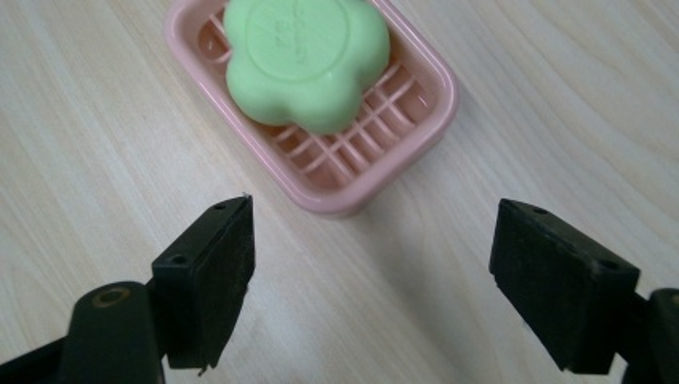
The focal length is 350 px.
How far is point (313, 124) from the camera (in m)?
0.130
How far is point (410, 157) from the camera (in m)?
0.140
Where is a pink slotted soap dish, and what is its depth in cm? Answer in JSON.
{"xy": [330, 170], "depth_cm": 15.8}
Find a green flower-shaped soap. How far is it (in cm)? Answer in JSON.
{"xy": [309, 44], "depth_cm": 12.4}
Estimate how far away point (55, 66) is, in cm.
19.2
